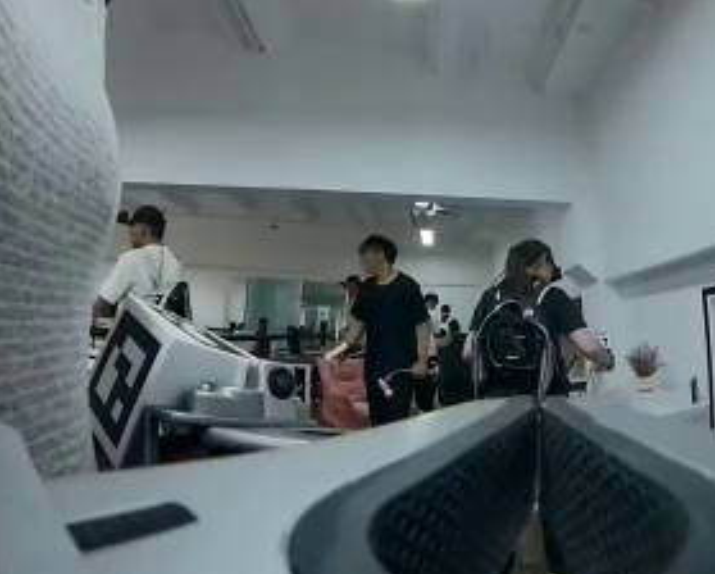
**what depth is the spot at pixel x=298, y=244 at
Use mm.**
5433 mm

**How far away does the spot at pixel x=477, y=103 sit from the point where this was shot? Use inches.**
110.8 in

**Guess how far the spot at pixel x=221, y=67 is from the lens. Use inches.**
131.0 in

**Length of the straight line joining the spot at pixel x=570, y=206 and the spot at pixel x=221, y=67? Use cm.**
325.7 cm

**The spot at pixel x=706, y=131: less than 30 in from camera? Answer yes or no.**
No

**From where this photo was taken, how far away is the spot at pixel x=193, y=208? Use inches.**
214.6 in

